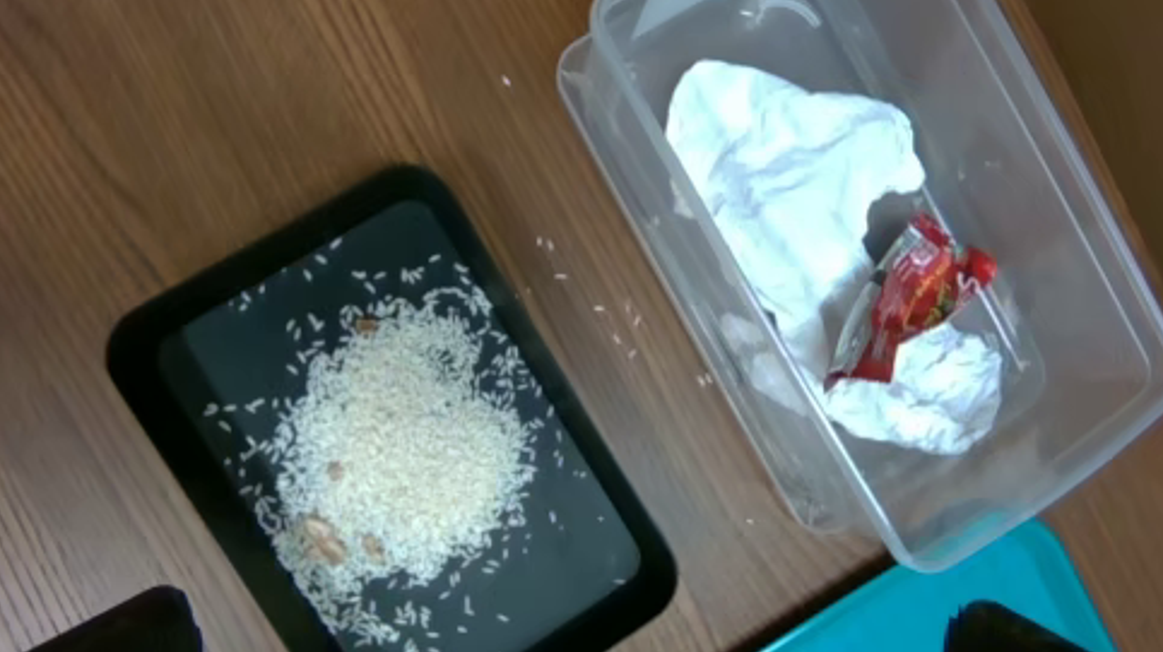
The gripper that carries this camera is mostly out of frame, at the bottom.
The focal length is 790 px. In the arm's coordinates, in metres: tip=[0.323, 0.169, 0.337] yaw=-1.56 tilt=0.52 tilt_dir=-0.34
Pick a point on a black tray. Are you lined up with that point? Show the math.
Black tray: at (201, 350)
Spot straight below the gripper: (454, 438)
Error right in the picture ≈ -0.133 m
Error up in the picture ≈ 0.046 m
Picture right, in the arm's axes = (cos(yaw), sin(yaw)) = (cos(-1.56), sin(-1.56)) = (0.011, -1.000)
Picture up, in the arm's axes = (-sin(yaw), cos(yaw)) = (1.000, 0.011)
Move = error right * picture right + error up * picture up = -0.133 * (0.011, -1.000) + 0.046 * (1.000, 0.011) = (0.045, 0.134) m
Target = tip + move = (0.323, 0.169) + (0.045, 0.134) = (0.368, 0.303) m
Length of the move = sqrt(0.045^2 + 0.134^2) = 0.141 m
Lined up (within 0.02 m)? 0.141 >= 0.02, so no
